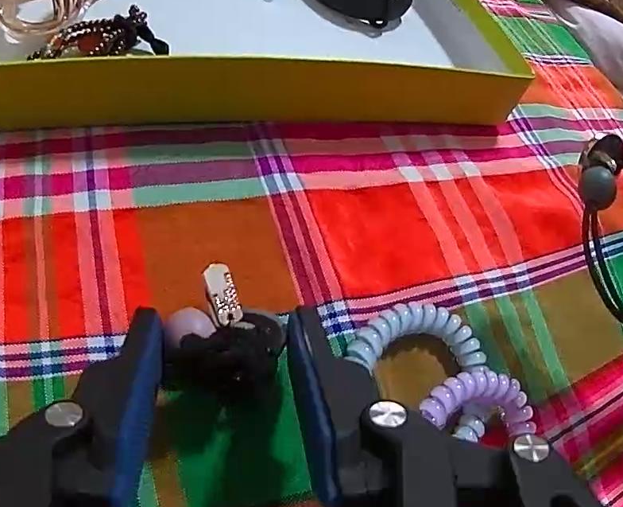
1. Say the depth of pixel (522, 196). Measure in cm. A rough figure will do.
Pixel (522, 196) appears at a camera distance of 20 cm.
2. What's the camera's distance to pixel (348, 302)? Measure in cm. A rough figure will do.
The estimated depth of pixel (348, 302) from the camera is 15 cm.
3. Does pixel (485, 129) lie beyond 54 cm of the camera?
nope
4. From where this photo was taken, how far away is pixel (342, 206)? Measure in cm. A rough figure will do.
The distance from the camera to pixel (342, 206) is 17 cm.
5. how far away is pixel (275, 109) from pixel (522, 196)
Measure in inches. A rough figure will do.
The distance of pixel (522, 196) from pixel (275, 109) is about 5 in.
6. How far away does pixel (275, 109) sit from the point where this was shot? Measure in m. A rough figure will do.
In camera coordinates, pixel (275, 109) has a depth of 0.18 m.
